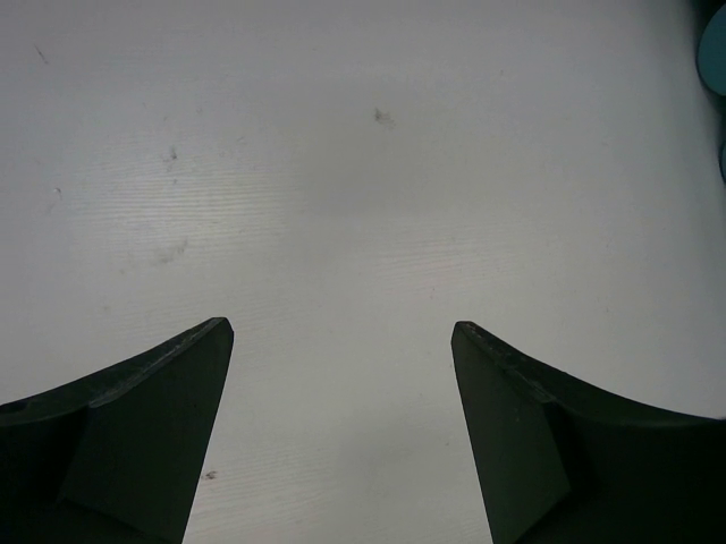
[request] More than 64 centimetres between the camera and the surface at (621, 88)? Return a boolean.
[reply] false
[request] How far away does the surface at (253, 423) sit from the point where this was shot (cm)? A rough figure will do. Spell it out.
[reply] thirty-eight centimetres
[request] Range to the surface at (119, 379) (cm)? A rough figure will do. Spell it out.
[reply] nine centimetres
[request] What's the camera depth reading for the surface at (707, 238) (cm)? A rough figure will do. Spell it out.
[reply] forty-nine centimetres
